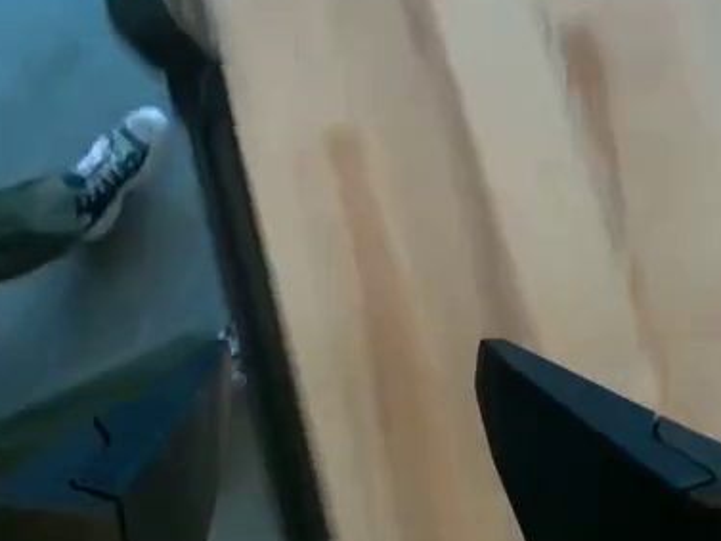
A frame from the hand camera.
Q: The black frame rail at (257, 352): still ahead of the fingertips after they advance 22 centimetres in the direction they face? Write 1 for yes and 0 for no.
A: 0
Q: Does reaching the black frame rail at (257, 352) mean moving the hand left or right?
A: Hmm, left.
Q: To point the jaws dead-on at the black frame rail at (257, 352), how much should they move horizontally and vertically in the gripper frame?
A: You'd move 2.9 centimetres to the left and 7.1 centimetres down.
